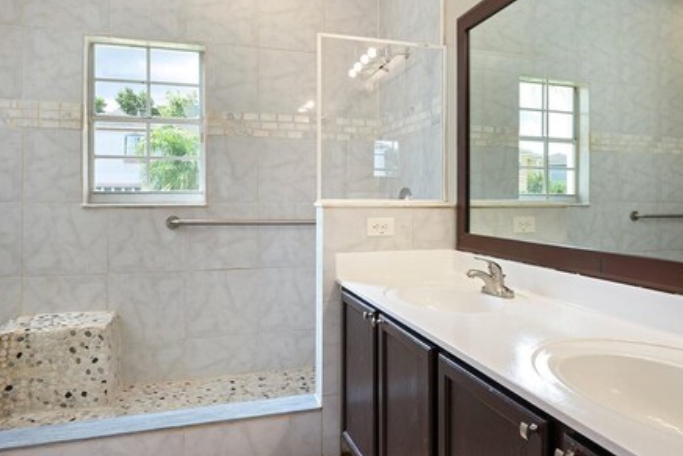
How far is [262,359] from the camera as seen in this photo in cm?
305

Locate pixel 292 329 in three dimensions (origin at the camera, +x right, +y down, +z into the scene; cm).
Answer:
(-31, 65, 309)

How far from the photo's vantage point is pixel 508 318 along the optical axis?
1355mm

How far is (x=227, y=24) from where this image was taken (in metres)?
2.87

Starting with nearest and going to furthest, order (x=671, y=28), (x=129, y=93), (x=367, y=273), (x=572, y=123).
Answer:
(x=671, y=28), (x=572, y=123), (x=367, y=273), (x=129, y=93)

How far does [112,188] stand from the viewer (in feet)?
9.37

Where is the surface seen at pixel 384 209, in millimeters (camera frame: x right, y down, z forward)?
(198, -88, 2101)

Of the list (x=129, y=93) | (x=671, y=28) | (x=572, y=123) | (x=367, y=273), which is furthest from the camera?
(x=129, y=93)

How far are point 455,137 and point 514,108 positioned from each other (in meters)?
0.39

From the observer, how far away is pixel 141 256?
2850 mm

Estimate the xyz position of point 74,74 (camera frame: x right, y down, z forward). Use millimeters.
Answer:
(-1518, -882, 2702)

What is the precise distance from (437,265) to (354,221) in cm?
44

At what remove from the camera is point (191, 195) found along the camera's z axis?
9.70 ft

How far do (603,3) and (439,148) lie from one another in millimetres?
1009

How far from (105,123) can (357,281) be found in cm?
188

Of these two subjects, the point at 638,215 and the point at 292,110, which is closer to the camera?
the point at 638,215

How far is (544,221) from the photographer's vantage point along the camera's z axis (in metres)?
1.66

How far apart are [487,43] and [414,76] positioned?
48cm

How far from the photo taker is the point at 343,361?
6.80ft

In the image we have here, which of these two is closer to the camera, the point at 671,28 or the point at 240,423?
the point at 671,28

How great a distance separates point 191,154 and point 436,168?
1.56 metres

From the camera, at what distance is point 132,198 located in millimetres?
2872

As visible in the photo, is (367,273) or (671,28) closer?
(671,28)
